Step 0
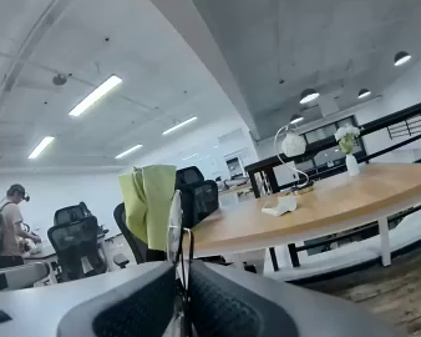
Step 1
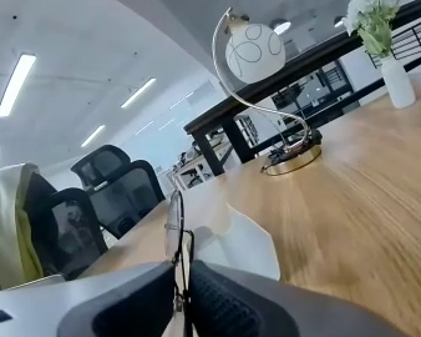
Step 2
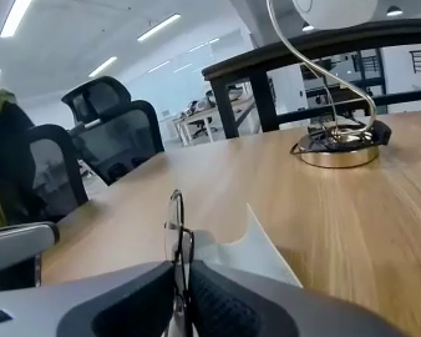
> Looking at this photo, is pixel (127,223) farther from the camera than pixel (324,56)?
No.
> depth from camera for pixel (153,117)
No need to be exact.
0.8 m, roughly.
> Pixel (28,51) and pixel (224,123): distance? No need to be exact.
That's roughly 5.2 m.
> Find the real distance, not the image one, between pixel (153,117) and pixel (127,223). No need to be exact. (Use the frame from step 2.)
I get 0.6 m.
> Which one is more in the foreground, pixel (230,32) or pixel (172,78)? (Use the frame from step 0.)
It looks like pixel (230,32) is nearer.
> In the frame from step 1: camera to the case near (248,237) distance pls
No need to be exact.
Roughly 0.2 m from the viewpoint.
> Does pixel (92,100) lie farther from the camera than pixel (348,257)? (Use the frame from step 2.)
Yes.
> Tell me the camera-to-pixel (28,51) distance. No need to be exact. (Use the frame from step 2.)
Depth: 2.6 m.
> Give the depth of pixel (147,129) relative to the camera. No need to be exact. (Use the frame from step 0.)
About 6.1 m from the camera.
